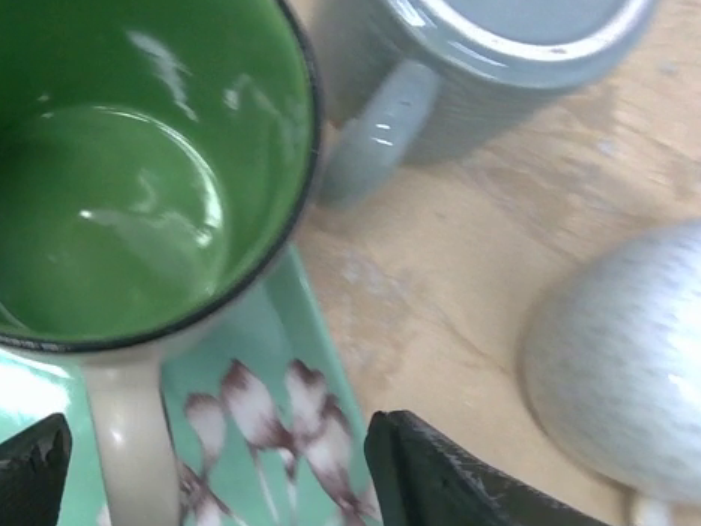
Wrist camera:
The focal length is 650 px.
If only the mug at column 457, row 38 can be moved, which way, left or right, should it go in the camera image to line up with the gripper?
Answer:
Left
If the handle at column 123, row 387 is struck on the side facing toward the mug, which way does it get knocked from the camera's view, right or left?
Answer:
Left
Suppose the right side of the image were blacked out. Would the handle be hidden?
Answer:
No
